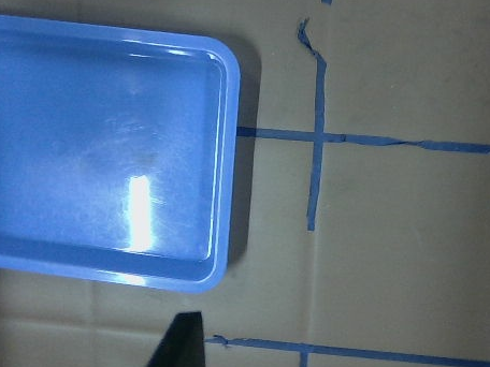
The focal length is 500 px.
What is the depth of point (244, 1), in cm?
50.9
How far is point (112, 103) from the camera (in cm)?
53.3
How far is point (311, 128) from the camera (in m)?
0.524
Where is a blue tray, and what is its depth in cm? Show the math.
Location: (102, 125)
Edges: (84, 278), (108, 27)
Size in pixels = sqrt((108 - 84)**2 + (278 - 27)**2) = 252 px
Real size ~ 26.9 cm
Distance = focal length * real size / size in pixels = 500 * 26.9 / 252 = 53.4 cm
